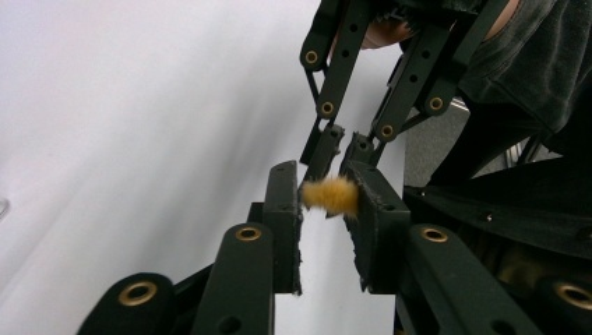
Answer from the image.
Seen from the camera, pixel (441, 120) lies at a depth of 131 centimeters.
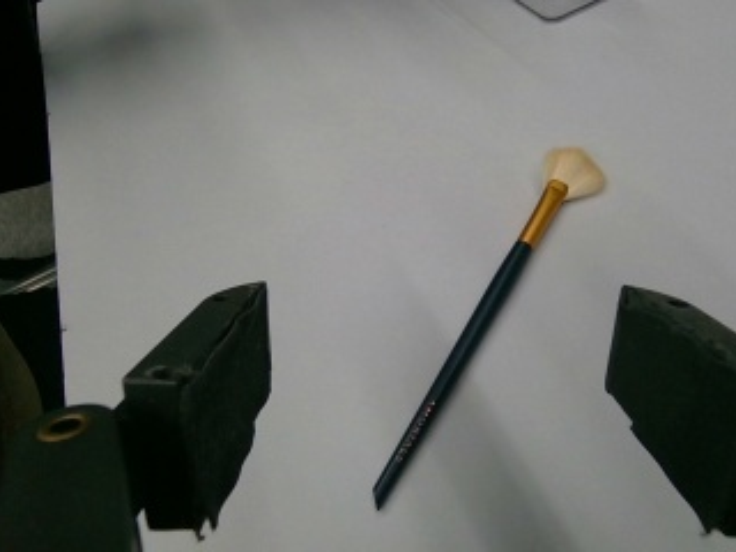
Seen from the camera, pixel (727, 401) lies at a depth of 7 centimeters.
